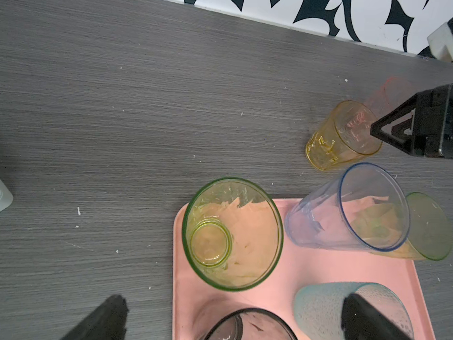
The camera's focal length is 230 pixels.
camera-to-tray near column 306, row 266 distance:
33 cm
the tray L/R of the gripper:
Right
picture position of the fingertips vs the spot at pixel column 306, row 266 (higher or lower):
Lower
